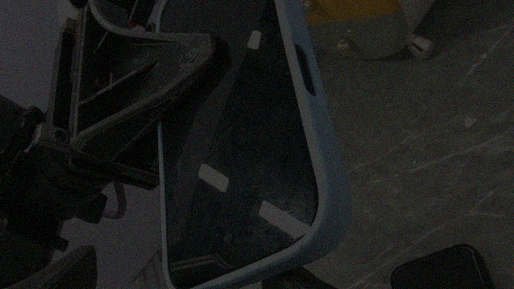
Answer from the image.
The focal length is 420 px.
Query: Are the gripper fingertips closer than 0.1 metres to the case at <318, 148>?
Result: yep
